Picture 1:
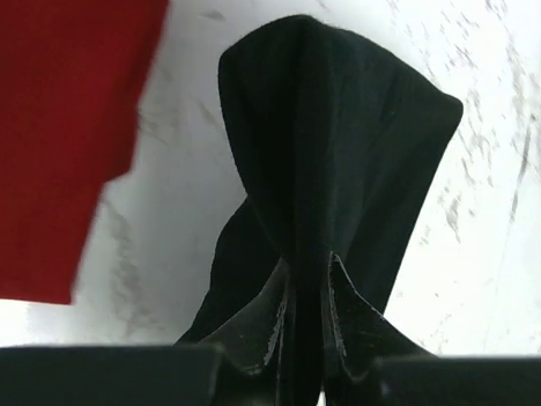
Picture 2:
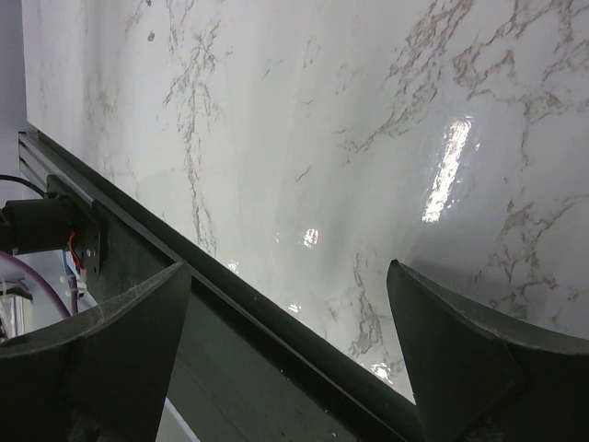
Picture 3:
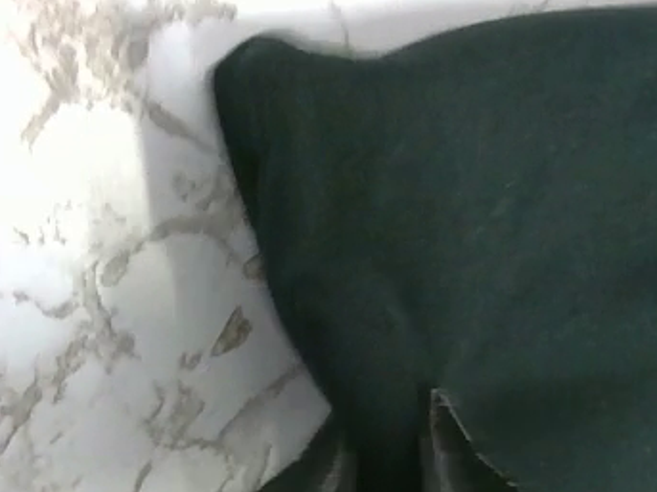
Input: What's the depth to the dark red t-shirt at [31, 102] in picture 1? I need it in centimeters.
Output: 22.7
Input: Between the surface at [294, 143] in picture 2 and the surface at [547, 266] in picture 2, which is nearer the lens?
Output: surface at [547, 266] in picture 2
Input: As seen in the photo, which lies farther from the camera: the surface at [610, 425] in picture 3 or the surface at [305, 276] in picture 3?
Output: surface at [610, 425] in picture 3
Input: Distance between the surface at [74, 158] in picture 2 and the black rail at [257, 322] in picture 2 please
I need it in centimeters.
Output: 36.6
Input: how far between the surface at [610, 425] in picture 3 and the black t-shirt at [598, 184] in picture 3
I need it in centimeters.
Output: 7.3
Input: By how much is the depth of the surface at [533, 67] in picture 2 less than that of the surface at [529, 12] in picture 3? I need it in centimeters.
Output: 4.9
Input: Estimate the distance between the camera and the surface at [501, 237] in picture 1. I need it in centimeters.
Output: 39.7
